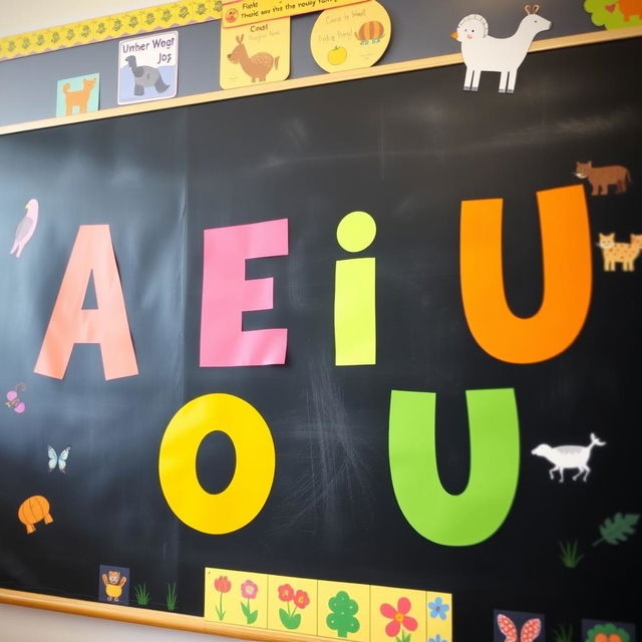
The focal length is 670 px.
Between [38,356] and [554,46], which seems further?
[38,356]

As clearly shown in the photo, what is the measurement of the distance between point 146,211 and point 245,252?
35 centimetres

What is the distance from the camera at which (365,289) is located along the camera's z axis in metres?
1.66

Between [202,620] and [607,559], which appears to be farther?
[202,620]

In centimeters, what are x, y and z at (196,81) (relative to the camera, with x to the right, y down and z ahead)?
(-35, -67, 188)

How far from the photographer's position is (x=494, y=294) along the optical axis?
1547 millimetres

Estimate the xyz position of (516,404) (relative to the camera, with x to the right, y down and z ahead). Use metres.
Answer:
(0.44, 0.19, 1.51)

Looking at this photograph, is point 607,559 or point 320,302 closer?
point 607,559

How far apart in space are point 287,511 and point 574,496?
68 cm

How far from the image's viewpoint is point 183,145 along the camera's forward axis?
188 cm

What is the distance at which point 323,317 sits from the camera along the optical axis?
5.54ft

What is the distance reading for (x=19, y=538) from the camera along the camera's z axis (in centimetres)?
196

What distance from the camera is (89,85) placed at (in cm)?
201

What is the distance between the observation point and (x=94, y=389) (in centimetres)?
192

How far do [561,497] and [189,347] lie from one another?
100cm

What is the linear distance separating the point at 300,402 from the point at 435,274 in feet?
1.52

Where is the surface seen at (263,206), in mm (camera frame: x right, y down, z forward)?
(-152, -303, 1772)

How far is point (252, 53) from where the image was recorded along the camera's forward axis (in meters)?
1.82

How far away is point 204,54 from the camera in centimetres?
188

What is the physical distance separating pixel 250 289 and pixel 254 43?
670 millimetres

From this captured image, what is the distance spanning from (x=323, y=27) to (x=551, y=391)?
1.08 m
